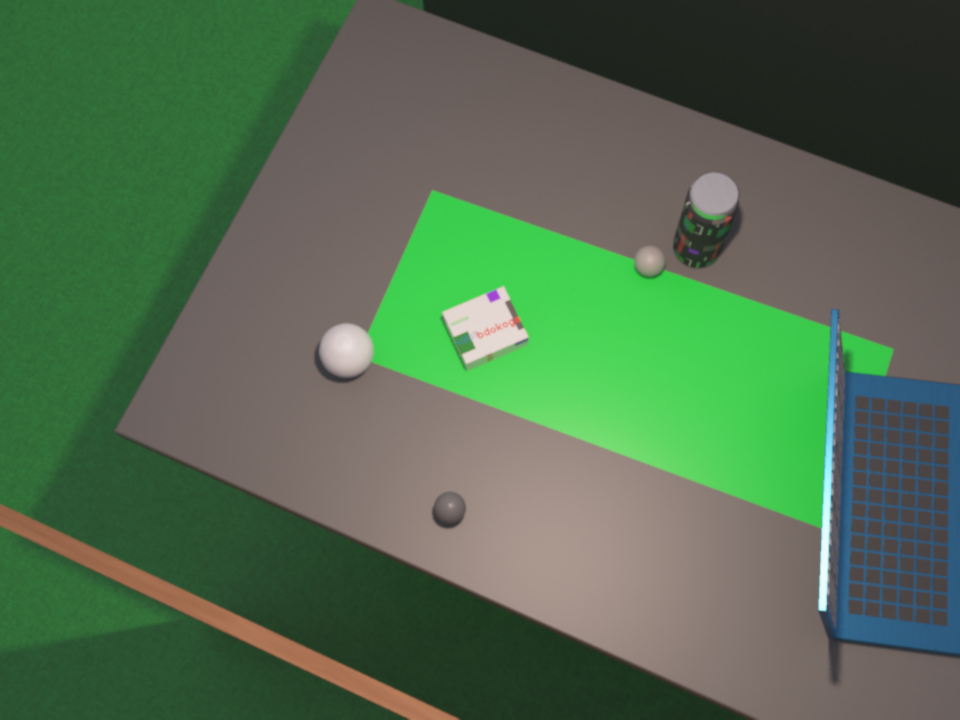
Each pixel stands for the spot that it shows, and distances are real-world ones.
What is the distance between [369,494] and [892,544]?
2.030ft

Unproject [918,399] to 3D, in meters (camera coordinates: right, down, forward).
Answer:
(0.532, 0.048, 1.451)

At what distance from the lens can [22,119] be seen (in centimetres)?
256.9

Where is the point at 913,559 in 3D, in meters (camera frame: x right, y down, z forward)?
(0.503, 0.231, 1.388)

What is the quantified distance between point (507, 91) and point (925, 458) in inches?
28.21

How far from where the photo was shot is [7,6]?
2665 mm

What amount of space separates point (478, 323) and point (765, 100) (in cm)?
65.6

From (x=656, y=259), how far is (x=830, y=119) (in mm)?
492

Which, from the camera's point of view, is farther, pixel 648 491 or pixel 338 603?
pixel 338 603

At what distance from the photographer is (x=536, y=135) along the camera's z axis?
1.598m

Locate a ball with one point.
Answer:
(649,261)

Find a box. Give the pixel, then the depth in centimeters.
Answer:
[485,328], 147.9 centimeters

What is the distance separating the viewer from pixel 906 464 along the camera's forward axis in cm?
142.5

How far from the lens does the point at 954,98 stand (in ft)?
5.361

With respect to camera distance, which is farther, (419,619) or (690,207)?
(419,619)

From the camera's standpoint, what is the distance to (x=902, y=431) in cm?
143.9

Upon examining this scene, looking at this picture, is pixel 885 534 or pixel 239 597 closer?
pixel 885 534

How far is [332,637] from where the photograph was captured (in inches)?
86.41

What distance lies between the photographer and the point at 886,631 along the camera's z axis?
4.473ft
